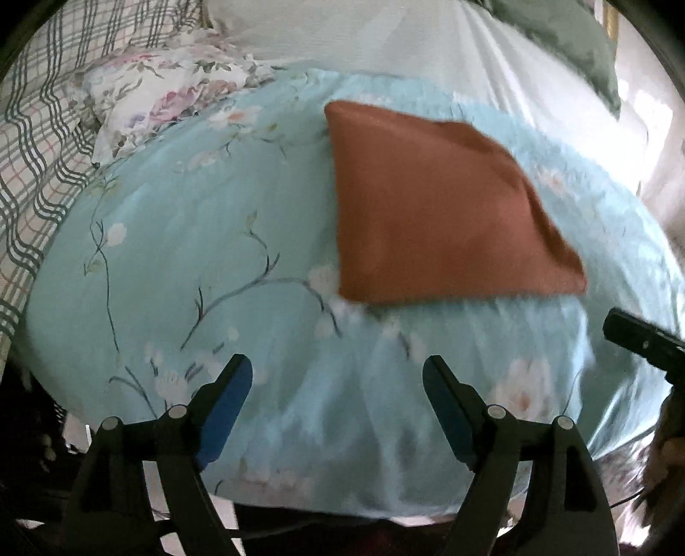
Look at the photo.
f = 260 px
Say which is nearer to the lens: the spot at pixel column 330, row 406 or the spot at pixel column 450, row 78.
The spot at pixel column 330, row 406

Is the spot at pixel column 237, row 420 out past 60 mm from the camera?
Yes

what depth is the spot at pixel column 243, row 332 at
144 mm

